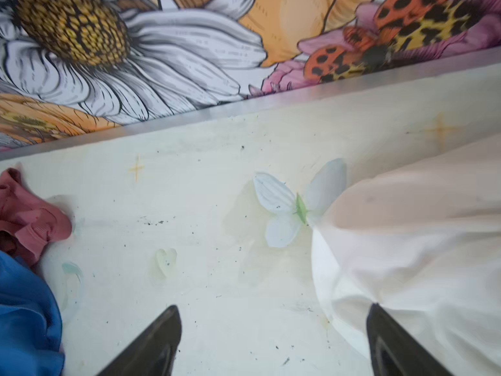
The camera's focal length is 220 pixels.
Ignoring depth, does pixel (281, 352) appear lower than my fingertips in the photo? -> yes
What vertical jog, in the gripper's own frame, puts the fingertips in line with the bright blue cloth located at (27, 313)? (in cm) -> down 20.5 cm
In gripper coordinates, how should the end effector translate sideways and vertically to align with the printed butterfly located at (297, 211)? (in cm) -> right 2.8 cm, then down 3.6 cm
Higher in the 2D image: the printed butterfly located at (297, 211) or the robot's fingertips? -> the printed butterfly located at (297, 211)
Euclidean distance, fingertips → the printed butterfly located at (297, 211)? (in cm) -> 14.5 cm
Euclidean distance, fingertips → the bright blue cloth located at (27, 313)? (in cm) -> 44.2 cm
